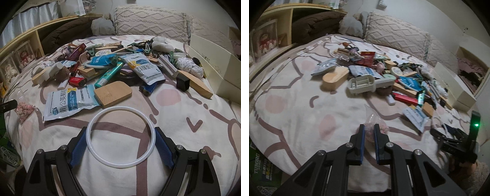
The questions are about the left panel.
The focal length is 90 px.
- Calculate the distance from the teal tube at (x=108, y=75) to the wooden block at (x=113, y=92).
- Approx. 4 cm
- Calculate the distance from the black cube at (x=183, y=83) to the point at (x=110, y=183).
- Approx. 18 cm
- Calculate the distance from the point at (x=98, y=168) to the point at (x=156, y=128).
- Approx. 8 cm
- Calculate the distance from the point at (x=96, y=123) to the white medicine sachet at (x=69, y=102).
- Approx. 6 cm
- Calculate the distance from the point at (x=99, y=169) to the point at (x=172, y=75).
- Approx. 20 cm
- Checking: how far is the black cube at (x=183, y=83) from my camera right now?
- Approx. 14 cm
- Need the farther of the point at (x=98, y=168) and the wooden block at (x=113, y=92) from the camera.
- The wooden block at (x=113, y=92)
